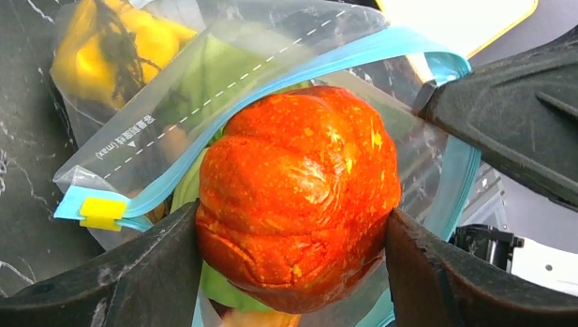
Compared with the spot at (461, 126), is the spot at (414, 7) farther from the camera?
Yes.
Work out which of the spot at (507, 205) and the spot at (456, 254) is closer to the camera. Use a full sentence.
Of the spot at (507, 205) and the spot at (456, 254), the camera is closer to the spot at (456, 254).
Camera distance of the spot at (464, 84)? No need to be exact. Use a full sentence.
The spot at (464, 84) sits 12 centimeters from the camera.
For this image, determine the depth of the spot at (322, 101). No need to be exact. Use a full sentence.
The spot at (322, 101) has a depth from the camera of 12 centimeters.
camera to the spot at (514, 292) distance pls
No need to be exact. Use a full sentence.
The z-distance from the camera to the spot at (514, 292) is 7 centimeters.
